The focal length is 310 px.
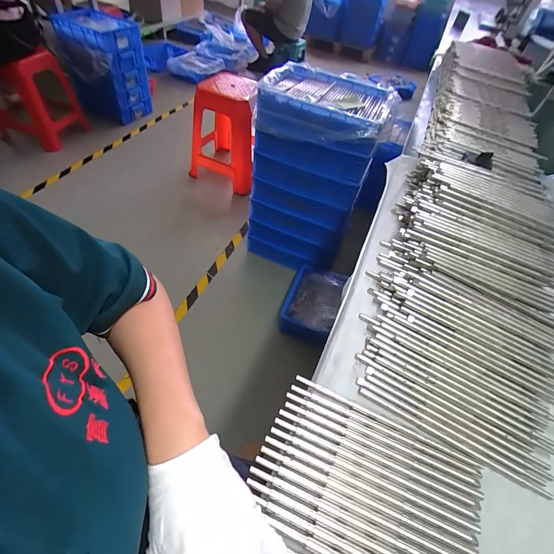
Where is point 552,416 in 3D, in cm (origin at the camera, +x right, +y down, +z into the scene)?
(32.5, 16.5, 36.5)

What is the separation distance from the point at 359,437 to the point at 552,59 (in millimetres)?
1712

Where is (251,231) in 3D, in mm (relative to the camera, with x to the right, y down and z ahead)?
(-115, -203, 1397)

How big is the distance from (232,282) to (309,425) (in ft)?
3.612

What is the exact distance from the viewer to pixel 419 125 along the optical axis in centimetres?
89.9

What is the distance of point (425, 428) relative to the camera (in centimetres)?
34.4

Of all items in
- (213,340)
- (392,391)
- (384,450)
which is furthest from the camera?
(213,340)

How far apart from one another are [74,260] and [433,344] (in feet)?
1.346

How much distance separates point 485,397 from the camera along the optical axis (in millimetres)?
367

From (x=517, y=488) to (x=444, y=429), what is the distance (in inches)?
3.32

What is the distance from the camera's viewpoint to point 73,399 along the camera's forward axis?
198 millimetres

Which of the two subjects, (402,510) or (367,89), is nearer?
(402,510)

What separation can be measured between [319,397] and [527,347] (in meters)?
0.287

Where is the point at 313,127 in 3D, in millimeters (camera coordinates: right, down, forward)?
(114, -469, 977)

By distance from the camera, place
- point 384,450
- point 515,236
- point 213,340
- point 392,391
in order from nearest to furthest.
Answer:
point 384,450
point 392,391
point 515,236
point 213,340

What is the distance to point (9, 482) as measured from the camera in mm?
152

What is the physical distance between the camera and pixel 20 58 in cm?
158.3

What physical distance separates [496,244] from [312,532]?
1.511 ft

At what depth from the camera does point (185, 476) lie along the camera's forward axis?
24.3 centimetres

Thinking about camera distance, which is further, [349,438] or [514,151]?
[514,151]

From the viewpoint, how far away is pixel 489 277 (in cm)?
46.2

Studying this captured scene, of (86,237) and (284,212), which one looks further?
(284,212)

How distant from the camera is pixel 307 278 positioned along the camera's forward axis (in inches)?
49.85
